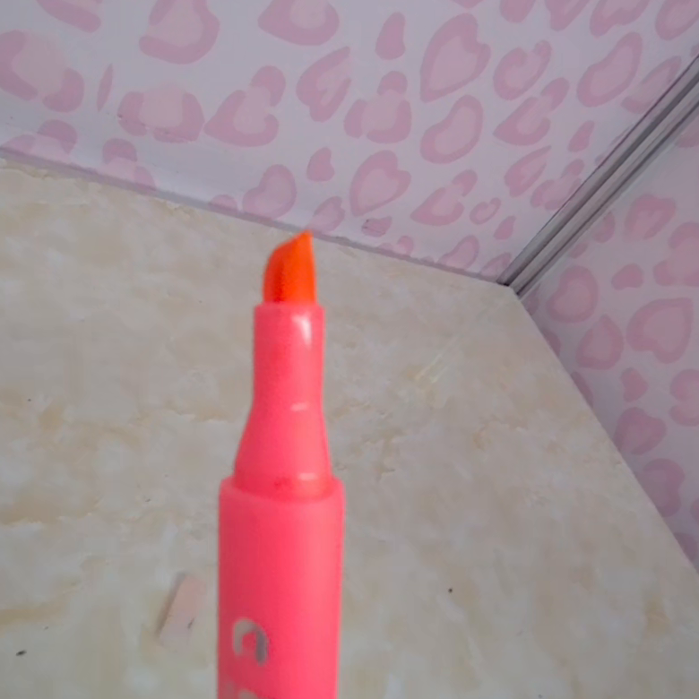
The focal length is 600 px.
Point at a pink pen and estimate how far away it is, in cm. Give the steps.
Pixel: (283, 496)
Endpoints: (219, 592), (339, 593)
Size in the image = √((339 - 219)² + (593 - 592)²) = 120 px
True size ≈ 1.4 cm
Distance = focal length × true size / size in the image = 600 × 1.4 / 120 = 7.0 cm
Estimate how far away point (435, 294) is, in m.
0.695
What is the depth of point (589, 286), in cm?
78.3
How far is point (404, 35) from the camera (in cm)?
54.4
